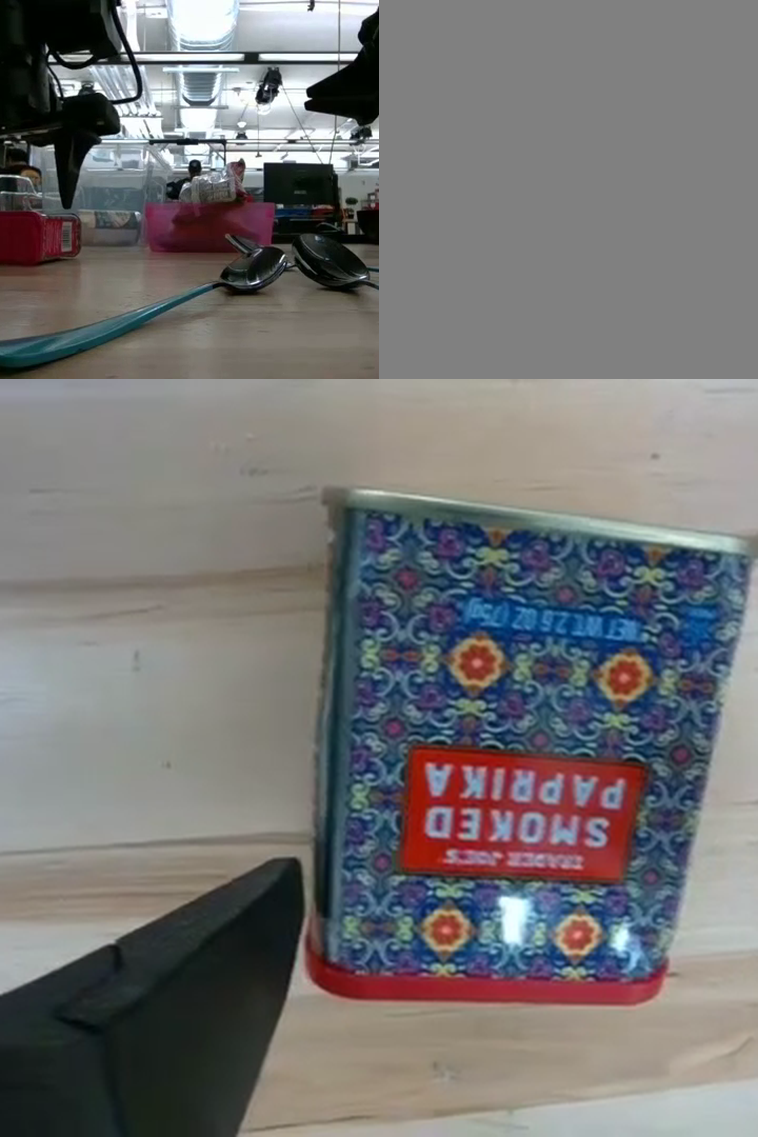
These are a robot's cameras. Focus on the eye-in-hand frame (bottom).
How much further along its pointing direction must the tool tip go to reach the level of the smoked paprika tin at <521, 746>? Roughly is fine. 9 mm.
How much should the claw move across and up or down to aim at the smoked paprika tin at <521, 746>? Roughly is fine. Left: 2 mm, up: 20 mm.
